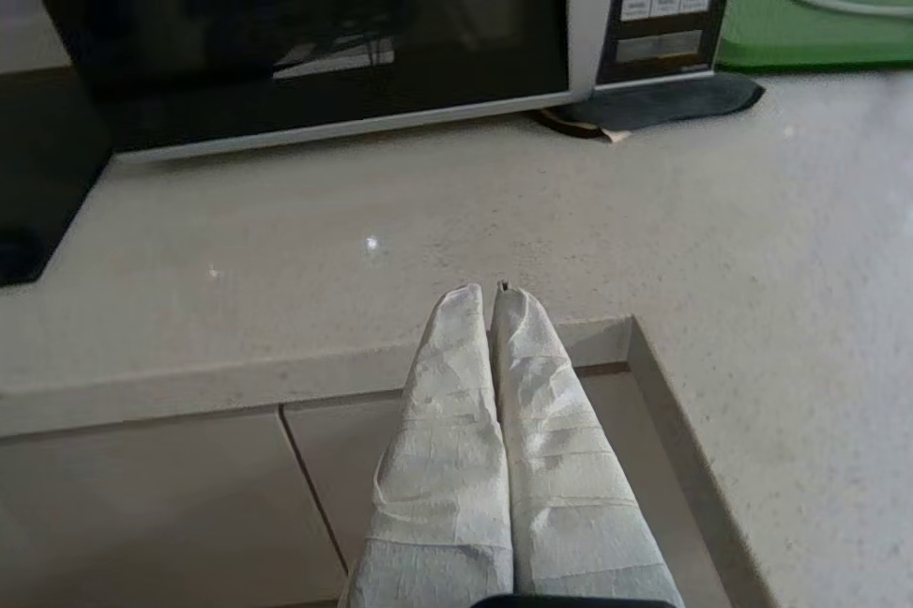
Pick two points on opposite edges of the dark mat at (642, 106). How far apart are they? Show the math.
True span ~ 18.2 cm
Edge pixels: (554, 119), (764, 89)
Span in the image = sqrt((764 - 554)**2 + (119 - 89)**2) = 212 px
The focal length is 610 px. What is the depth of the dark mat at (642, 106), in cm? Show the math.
Distance = focal length * true span / span in the image = 610 * 18.2 / 212 = 52.4 cm
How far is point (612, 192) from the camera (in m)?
0.437
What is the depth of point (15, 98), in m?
0.669
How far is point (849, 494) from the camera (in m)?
0.260
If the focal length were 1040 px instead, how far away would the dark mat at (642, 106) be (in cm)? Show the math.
Distance = focal length * true span / span in the image = 1040 * 18.2 / 212 = 89.3 cm
